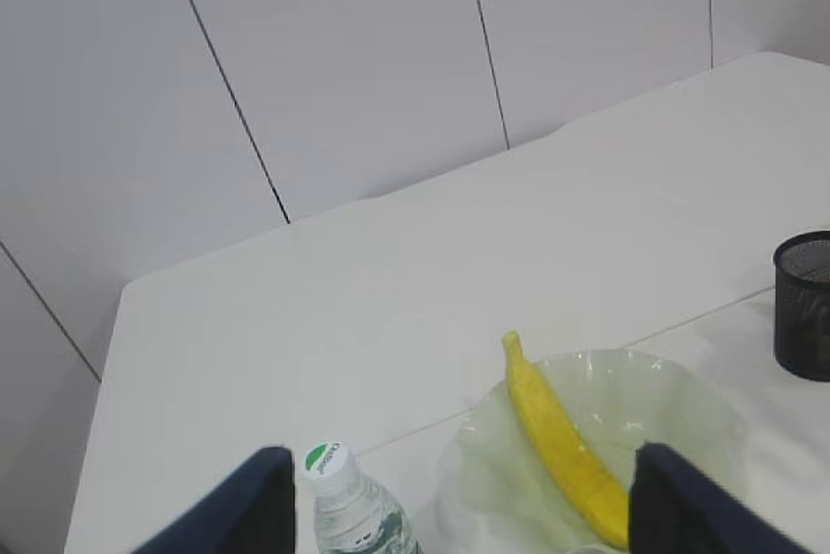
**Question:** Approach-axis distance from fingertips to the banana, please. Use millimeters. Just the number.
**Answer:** 348

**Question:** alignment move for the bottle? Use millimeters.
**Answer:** 52 left, 217 down

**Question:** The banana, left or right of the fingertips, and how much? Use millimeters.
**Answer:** 98 right

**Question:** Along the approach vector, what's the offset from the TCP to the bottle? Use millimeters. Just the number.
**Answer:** 244

